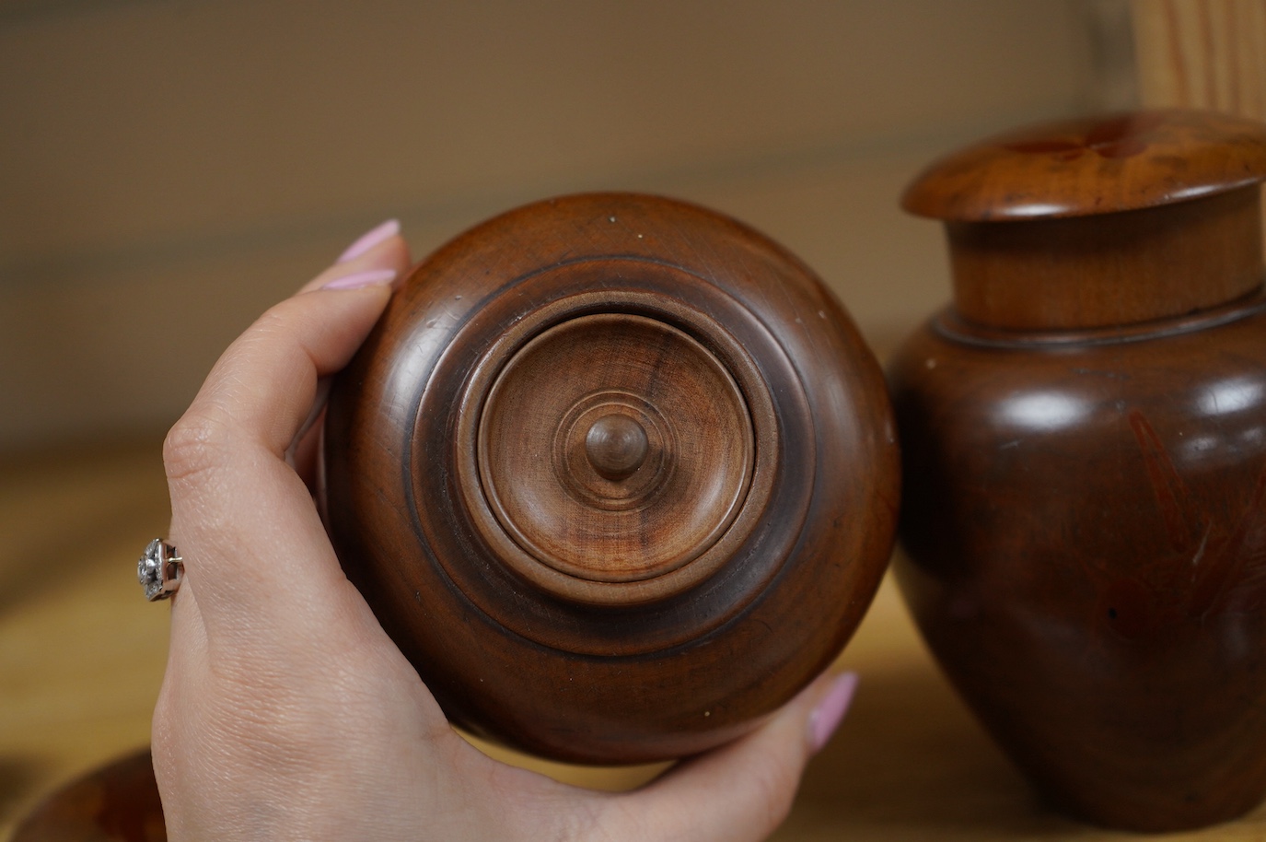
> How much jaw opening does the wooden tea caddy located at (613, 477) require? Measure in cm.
Edge to edge, the wooden tea caddy located at (613, 477) spans 9.3 cm.
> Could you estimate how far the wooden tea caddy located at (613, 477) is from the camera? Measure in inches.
The z-distance from the camera to the wooden tea caddy located at (613, 477) is 11.4 in.
